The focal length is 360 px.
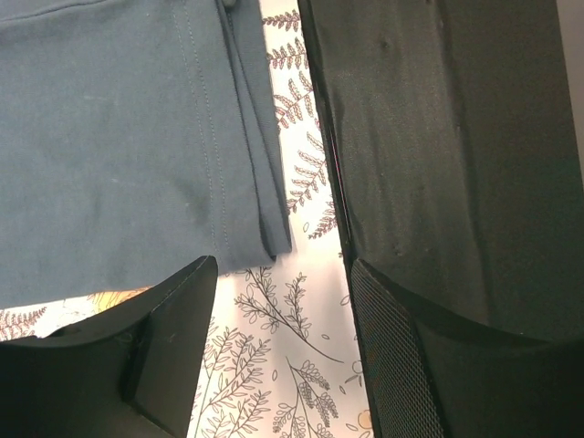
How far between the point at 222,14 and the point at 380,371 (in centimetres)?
17.3

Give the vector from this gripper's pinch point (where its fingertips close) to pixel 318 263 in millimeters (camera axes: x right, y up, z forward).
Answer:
(19, -3, 33)

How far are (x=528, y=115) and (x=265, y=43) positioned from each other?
13.7 centimetres

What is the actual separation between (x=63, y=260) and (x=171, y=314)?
125 millimetres

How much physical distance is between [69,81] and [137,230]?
0.08 m

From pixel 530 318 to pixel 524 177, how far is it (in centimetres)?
7.3

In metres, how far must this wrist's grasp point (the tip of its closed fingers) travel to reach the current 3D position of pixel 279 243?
0.03

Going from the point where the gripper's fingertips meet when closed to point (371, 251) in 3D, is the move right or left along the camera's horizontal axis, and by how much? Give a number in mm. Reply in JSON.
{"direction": "right", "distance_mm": 46}

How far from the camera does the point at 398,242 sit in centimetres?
18.2

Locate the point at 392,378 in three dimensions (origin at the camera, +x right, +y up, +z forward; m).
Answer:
(0.028, -0.040, 0.091)

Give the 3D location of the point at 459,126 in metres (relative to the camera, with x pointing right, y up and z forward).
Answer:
(0.087, 0.048, 0.178)

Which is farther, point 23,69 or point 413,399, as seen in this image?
point 23,69

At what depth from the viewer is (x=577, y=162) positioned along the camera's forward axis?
178 millimetres

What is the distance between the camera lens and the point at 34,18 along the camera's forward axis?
0.18 metres

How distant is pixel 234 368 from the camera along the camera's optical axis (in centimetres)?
18.6

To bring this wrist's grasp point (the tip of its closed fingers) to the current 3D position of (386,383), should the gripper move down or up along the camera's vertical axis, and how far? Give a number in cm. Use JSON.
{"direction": "down", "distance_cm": 2.6}

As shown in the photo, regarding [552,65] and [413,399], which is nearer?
[413,399]

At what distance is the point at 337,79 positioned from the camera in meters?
0.18

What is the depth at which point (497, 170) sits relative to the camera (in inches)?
7.05

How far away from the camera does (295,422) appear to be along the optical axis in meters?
0.19

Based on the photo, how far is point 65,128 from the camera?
180mm

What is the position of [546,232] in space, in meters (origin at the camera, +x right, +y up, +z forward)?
(0.134, -0.005, 0.181)

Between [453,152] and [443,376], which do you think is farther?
[453,152]

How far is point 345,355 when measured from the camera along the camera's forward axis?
18.6 cm

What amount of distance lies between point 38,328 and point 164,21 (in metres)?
0.17
